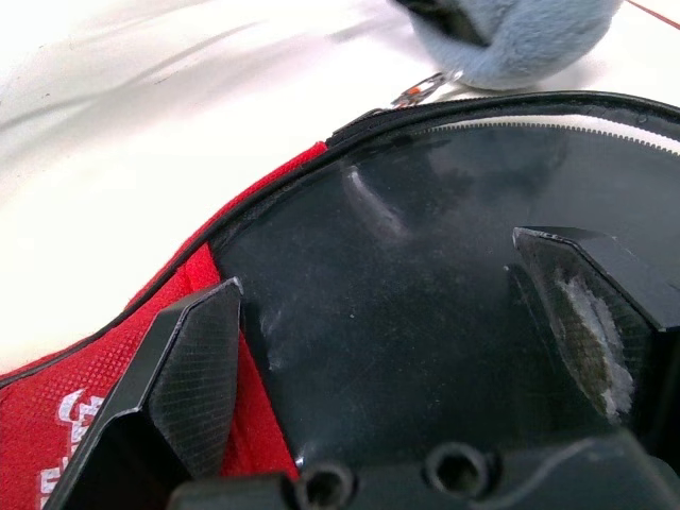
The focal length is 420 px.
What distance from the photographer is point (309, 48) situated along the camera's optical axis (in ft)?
0.64

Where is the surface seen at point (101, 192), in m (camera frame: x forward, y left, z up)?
(0.153, 0.086, 0.023)

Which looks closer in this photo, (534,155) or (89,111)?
(534,155)

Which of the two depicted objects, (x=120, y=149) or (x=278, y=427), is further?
(x=120, y=149)

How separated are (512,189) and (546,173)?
10mm

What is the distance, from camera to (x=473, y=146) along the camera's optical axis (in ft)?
0.39

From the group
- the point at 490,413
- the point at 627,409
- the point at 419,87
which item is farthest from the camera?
the point at 419,87

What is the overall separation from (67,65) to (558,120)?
0.22 metres

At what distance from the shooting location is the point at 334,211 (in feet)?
0.37

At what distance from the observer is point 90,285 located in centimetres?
12.9

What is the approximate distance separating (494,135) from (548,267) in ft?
0.17

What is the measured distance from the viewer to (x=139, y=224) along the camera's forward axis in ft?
0.47

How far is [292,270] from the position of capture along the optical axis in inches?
4.19

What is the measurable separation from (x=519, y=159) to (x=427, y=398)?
0.229 feet

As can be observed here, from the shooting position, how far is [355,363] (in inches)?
3.69

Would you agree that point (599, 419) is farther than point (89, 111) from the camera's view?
No

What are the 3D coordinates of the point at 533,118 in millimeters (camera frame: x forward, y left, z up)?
(119, -57, 39)

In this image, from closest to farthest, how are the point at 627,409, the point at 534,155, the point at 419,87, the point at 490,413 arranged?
the point at 627,409, the point at 490,413, the point at 534,155, the point at 419,87

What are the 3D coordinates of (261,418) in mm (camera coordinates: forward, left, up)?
(88, 15, -34)

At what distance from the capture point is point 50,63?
0.20 m

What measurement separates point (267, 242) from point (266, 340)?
0.086 feet

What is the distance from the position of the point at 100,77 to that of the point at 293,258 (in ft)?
0.52

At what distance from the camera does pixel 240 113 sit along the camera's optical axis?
6.80 inches
